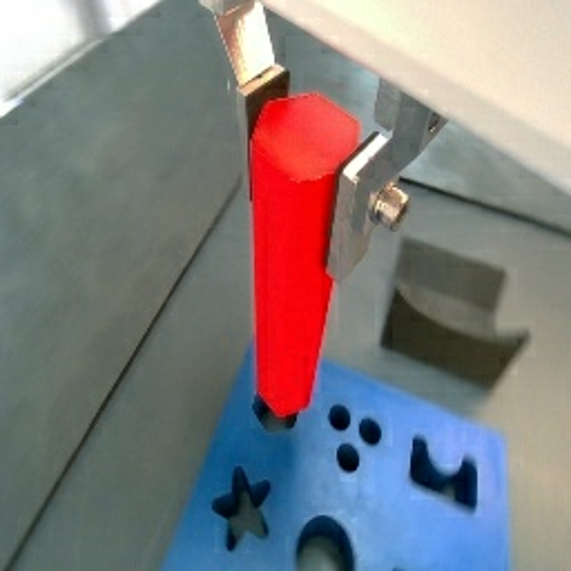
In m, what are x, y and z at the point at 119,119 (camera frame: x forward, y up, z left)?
(0.396, 0.145, 0.182)

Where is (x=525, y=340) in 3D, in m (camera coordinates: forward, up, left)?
(0.309, -0.035, -0.220)

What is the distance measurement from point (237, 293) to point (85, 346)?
170 millimetres

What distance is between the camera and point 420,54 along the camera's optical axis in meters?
0.068

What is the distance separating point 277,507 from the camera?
0.863 feet

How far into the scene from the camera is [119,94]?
0.397 m

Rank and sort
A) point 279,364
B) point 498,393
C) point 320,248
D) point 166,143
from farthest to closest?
point 166,143 → point 498,393 → point 279,364 → point 320,248

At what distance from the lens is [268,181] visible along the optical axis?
126 mm

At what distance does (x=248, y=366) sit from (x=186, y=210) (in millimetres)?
211

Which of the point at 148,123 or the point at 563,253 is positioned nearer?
the point at 148,123

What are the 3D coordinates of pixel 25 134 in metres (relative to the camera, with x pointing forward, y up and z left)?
(0.321, 0.107, 0.235)

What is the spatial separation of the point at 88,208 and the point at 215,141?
0.208m

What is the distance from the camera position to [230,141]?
53.6 centimetres

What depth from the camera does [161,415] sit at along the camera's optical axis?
0.354 meters

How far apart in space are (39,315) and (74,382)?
0.058 metres

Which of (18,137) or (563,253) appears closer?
(18,137)

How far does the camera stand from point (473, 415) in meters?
0.348

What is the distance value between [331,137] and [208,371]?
29.1 cm

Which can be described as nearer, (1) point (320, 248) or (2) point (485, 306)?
(1) point (320, 248)

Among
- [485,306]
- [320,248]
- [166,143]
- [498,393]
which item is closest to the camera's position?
[320,248]

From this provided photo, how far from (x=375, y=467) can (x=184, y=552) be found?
0.499ft

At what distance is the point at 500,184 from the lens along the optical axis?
510mm

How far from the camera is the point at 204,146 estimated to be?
1.616 feet
